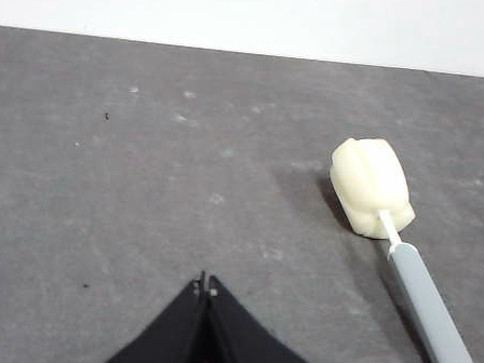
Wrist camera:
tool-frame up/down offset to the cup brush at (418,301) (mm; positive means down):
93
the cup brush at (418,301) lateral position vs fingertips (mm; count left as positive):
-128
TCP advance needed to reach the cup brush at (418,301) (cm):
14
